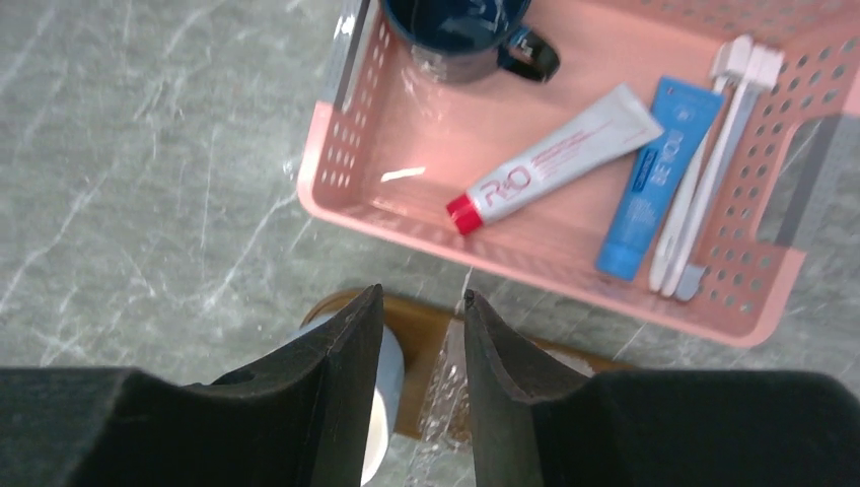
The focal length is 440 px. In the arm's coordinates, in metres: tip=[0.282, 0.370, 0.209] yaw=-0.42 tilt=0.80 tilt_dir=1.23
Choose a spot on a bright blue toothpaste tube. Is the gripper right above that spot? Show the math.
Bright blue toothpaste tube: at (685, 109)
Spot straight below the gripper: (445, 258)
Error right in the picture ≈ 0.168 m
Error up in the picture ≈ 0.100 m
Picture right, in the arm's axes = (cos(yaw), sin(yaw)) = (cos(-0.42), sin(-0.42)) = (0.913, -0.408)
Picture up, in the arm's axes = (-sin(yaw), cos(yaw)) = (0.408, 0.913)
Move = error right × picture right + error up × picture up = 0.168 × (0.913, -0.408) + 0.100 × (0.408, 0.913) = (0.194, 0.023) m
New position = tip + move = (0.282, 0.370) + (0.194, 0.023) = (0.476, 0.393) m
Distance to move = √(0.194² + 0.023²) = 0.195 m
Lined up (within 0.02 m)? 0.195 ≥ 0.02, so no
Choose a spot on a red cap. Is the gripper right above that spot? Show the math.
Red cap: at (460, 208)
Spot straight below the gripper: (445, 258)
Error right in the picture ≈ 0.008 m
Error up in the picture ≈ 0.030 m
Picture right, in the arm's axes = (cos(yaw), sin(yaw)) = (cos(-0.42), sin(-0.42)) = (0.913, -0.408)
Picture up, in the arm's axes = (-sin(yaw), cos(yaw)) = (0.408, 0.913)
Move = error right × picture right + error up × picture up = 0.008 × (0.913, -0.408) + 0.030 × (0.408, 0.913) = (0.020, 0.024) m
New position = tip + move = (0.282, 0.370) + (0.020, 0.024) = (0.302, 0.394) m
Distance to move = √(0.020² + 0.024²) = 0.031 m
Lined up (within 0.02 m)? 0.031 ≥ 0.02, so no
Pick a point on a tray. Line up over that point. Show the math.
Tray: at (410, 136)
Spot straight below the gripper: (445, 258)
Error right in the picture ≈ -0.032 m
Error up in the picture ≈ 0.084 m
Picture right, in the arm's axes = (cos(yaw), sin(yaw)) = (cos(-0.42), sin(-0.42)) = (0.913, -0.408)
Picture up, in the arm's axes = (-sin(yaw), cos(yaw)) = (0.408, 0.913)
Move = error right × picture right + error up × picture up = -0.032 × (0.913, -0.408) + 0.084 × (0.408, 0.913) = (0.005, 0.090) m
New position = tip + move = (0.282, 0.370) + (0.005, 0.090) = (0.287, 0.460) m
Distance to move = √(0.005² + 0.090²) = 0.090 m
Lined up before moving (within 0.02 m)? 0.090 ≥ 0.02, so no
